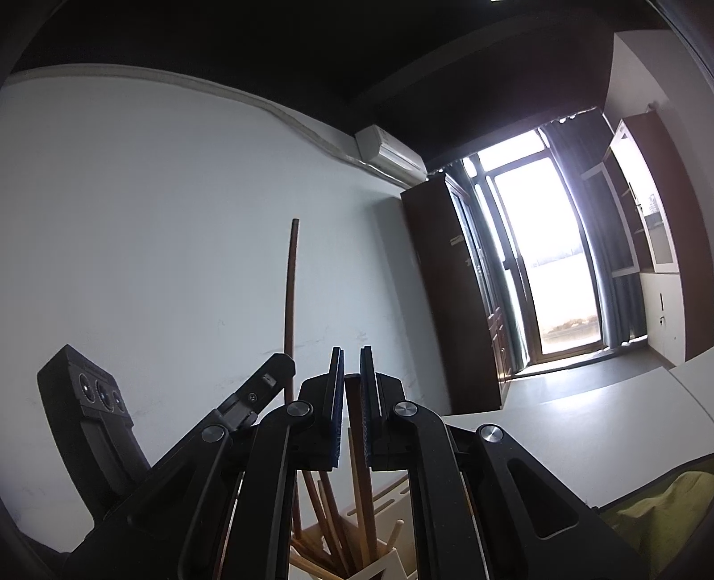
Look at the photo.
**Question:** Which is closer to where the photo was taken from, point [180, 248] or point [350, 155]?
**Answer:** point [180, 248]

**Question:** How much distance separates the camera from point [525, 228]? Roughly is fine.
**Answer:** 2.5 metres

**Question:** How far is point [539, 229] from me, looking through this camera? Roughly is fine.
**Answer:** 2.4 metres

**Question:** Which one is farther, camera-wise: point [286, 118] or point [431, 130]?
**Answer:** point [431, 130]

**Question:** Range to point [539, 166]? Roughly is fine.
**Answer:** 2.3 metres

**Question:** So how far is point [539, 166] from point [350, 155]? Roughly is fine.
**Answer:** 2.1 metres

